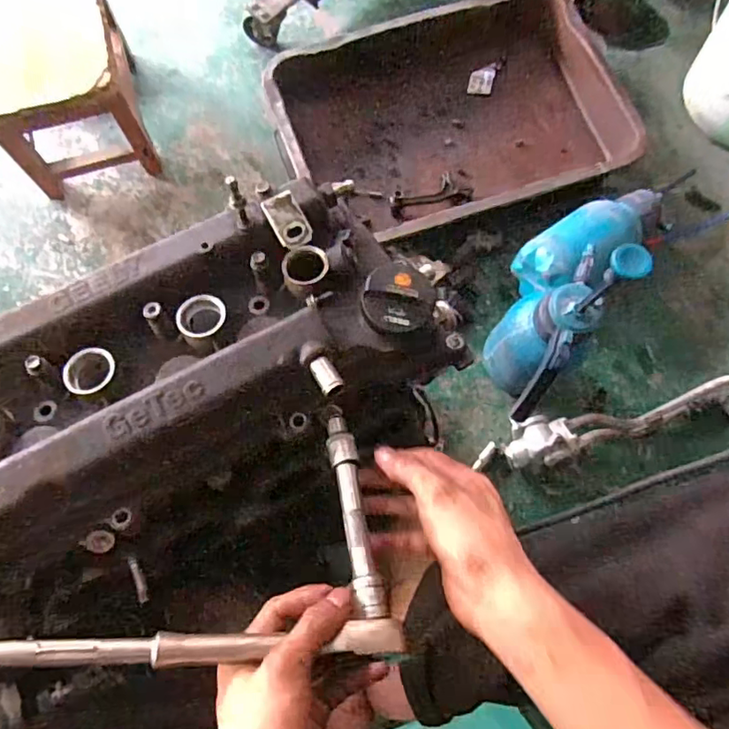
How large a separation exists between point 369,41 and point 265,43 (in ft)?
0.761

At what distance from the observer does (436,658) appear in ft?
1.620

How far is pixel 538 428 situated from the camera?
975mm

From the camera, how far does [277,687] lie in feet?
0.961

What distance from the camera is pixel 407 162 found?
1.200 meters

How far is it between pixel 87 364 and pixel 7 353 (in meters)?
0.053

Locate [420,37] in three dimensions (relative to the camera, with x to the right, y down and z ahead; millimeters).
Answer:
(113, -670, 1186)

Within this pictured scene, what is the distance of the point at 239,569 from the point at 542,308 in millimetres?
548

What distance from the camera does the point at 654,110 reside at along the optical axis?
1.294 metres

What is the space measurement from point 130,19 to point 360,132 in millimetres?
602

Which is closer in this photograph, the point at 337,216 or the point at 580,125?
the point at 337,216

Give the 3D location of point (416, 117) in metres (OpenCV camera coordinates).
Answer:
(0.108, -0.517, 1.207)

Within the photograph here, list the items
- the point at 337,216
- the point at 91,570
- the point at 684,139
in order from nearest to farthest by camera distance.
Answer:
the point at 91,570, the point at 337,216, the point at 684,139

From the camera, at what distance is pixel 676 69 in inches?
49.77

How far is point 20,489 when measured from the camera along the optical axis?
0.365 meters

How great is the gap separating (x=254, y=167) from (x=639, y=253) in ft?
2.613

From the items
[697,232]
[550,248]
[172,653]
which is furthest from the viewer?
[697,232]

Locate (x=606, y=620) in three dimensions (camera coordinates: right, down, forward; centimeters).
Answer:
(17.3, 18.4, 41.2)

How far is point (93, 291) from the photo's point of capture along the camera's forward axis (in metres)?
0.416

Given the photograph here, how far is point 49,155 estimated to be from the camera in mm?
1147

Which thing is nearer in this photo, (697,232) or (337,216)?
(337,216)

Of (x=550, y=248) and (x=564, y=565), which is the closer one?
(x=564, y=565)

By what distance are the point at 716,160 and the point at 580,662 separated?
1272 millimetres
